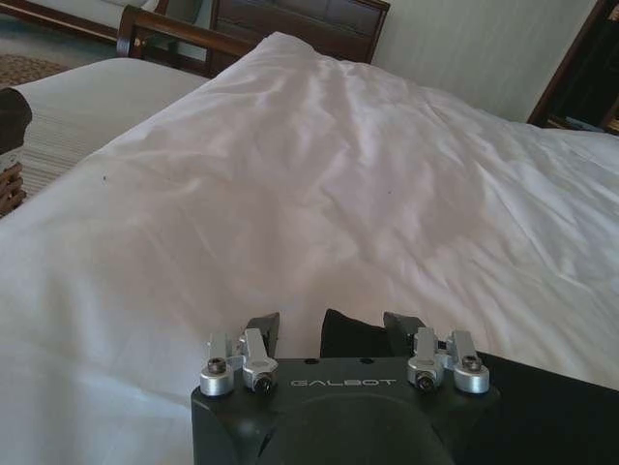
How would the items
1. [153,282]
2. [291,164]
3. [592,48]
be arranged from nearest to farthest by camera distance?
[153,282], [291,164], [592,48]

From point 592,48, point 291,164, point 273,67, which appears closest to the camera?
point 291,164

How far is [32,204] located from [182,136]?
0.548 ft

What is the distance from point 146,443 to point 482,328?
23.2 cm

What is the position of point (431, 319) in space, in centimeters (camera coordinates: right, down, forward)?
(8.7, 5.8, 27.4)

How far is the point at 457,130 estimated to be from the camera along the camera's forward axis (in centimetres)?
87.2

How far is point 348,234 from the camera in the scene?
335 millimetres

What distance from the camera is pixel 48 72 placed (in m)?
2.184

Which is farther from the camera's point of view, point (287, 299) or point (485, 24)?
point (485, 24)

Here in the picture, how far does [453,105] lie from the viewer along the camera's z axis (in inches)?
47.31

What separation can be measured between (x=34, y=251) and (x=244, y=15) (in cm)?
283.2

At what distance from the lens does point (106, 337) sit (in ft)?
0.512

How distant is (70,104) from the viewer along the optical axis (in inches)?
32.62

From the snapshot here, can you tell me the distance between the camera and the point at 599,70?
2936 mm

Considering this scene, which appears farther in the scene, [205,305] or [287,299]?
[287,299]

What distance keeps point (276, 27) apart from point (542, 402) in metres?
2.836

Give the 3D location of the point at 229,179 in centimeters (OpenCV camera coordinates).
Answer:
(-6.9, -4.9, 32.2)

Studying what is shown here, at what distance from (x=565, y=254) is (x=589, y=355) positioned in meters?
0.205

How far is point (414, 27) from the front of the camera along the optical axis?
2988 mm

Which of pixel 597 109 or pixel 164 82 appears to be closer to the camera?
pixel 164 82

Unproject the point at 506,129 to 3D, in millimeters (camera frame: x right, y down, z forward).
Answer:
(593, -330, 1154)

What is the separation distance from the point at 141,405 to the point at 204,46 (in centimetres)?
143.1

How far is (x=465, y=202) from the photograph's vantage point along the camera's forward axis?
0.499 meters
